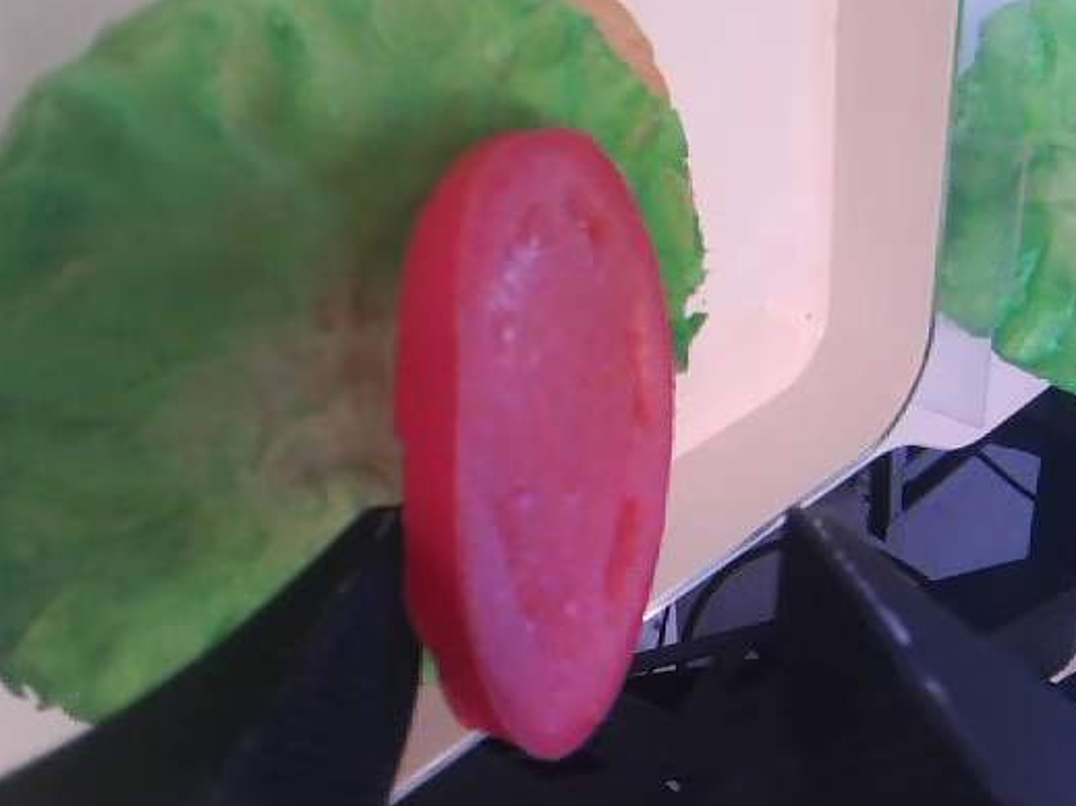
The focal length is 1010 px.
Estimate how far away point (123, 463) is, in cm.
12.9
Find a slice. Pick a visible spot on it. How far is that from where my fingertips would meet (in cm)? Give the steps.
Where the fingertips would meet: pixel (604, 548), depth ≈ 12.1 cm
Slice: pixel (535, 330), depth ≈ 11.9 cm
Ahead = object depth - fingertip depth = 11.9 - 12.1 = -0.2 cm
Right of the fingertips ≈ -0.8 cm
Down from the fingertips ≈ -2.6 cm
Total distance = sqrt(ahead^2 + right^2 + down^2) = sqrt((-0.2)^2 + (-0.8)^2 + (-2.6)^2) = 2.7 cm
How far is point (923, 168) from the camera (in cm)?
23.8
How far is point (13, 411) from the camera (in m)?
0.12
